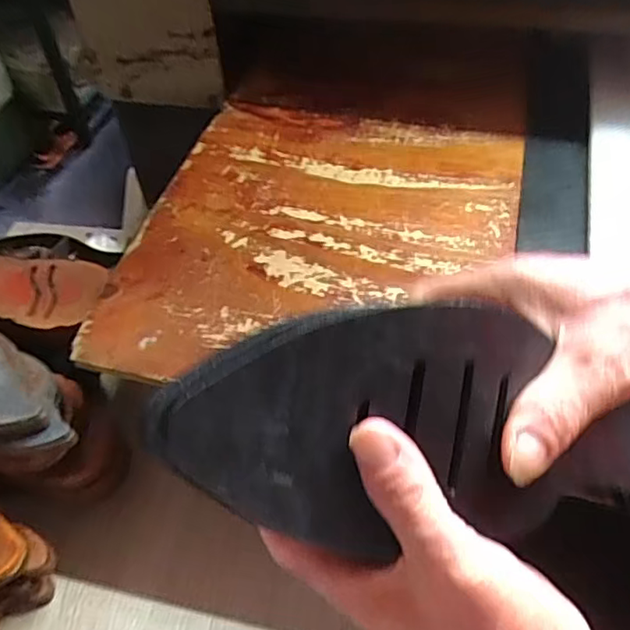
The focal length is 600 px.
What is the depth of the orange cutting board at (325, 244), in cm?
56.5
